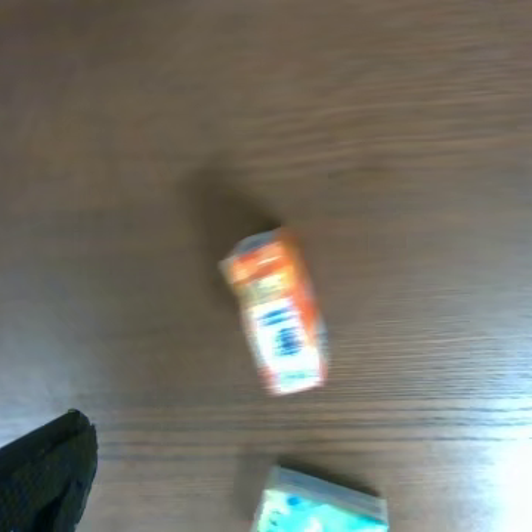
The distance separating the orange-and-white box at pixel (263, 268) from the fingertips is 128 millimeters.
